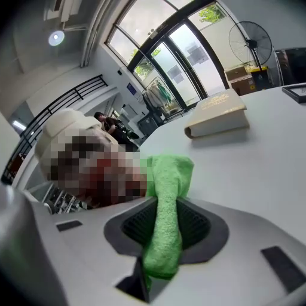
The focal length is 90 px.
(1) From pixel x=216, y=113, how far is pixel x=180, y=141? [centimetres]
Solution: 14.2cm
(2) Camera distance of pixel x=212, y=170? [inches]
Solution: 5.5in
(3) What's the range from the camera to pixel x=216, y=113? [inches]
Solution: 6.6in
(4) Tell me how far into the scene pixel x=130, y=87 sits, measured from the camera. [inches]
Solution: 120.6in
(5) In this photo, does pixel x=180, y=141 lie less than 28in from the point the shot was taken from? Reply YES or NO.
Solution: YES
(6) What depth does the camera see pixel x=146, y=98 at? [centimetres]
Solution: 281.5cm
